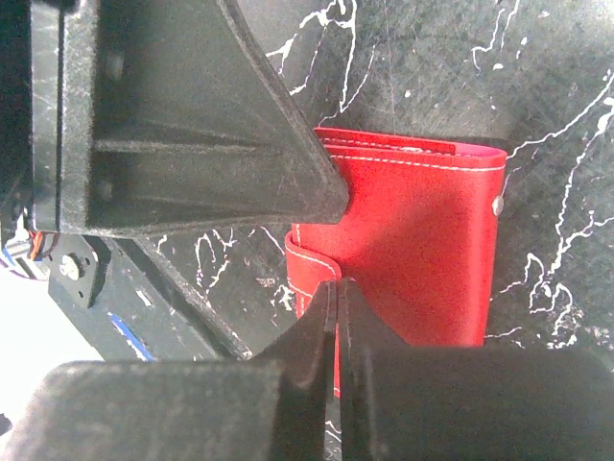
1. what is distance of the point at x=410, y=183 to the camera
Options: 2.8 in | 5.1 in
5.1 in
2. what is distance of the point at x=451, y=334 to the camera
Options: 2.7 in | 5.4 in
5.4 in
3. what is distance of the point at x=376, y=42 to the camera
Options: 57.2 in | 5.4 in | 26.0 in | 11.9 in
5.4 in
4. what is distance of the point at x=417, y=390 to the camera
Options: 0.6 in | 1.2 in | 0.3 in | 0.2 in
1.2 in
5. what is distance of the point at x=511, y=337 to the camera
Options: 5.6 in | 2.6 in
5.6 in
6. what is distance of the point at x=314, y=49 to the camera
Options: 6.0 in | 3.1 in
6.0 in
